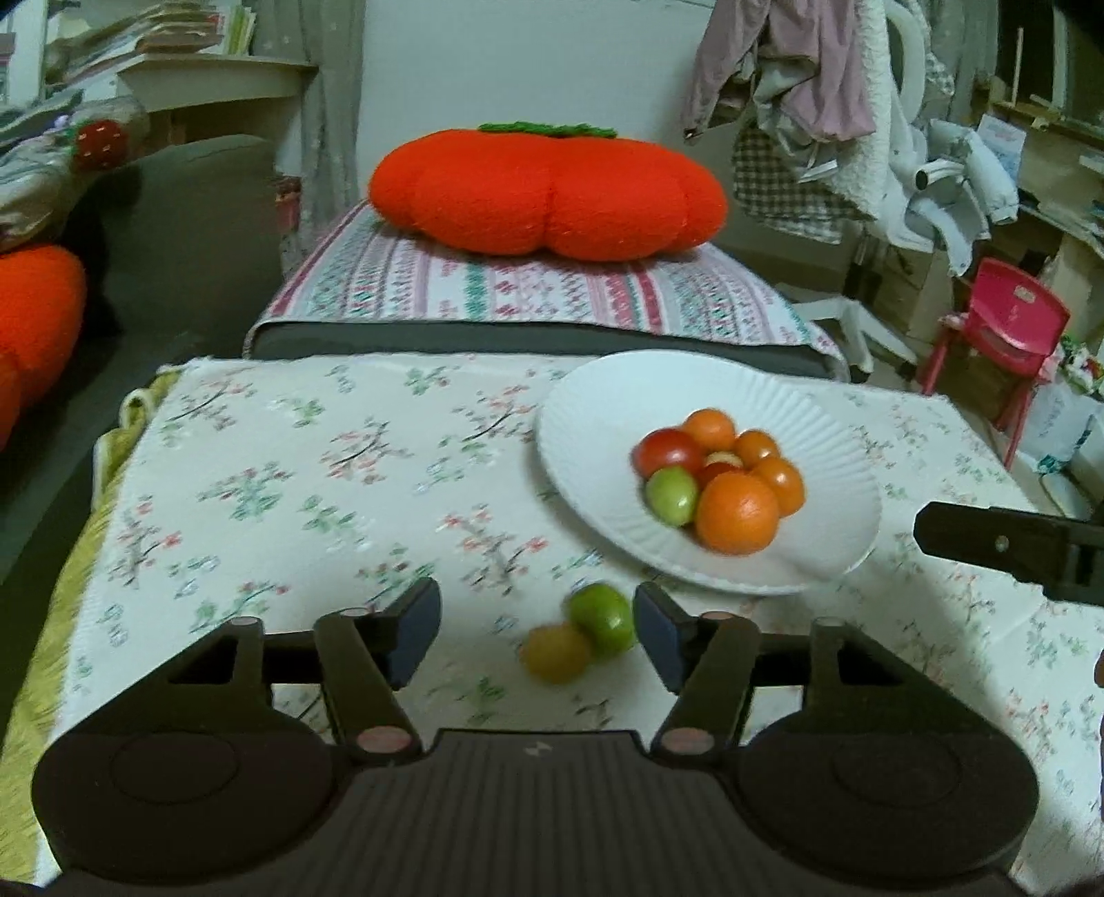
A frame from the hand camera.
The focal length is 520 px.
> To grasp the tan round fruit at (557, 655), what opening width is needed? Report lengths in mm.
28 mm
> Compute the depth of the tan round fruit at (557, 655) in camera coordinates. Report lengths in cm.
20.1 cm
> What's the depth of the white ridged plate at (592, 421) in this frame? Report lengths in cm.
31.7 cm
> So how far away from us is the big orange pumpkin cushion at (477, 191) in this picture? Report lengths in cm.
37.5 cm
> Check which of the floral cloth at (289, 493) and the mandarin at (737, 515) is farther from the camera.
the floral cloth
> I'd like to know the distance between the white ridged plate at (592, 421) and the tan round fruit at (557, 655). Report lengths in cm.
15.9 cm
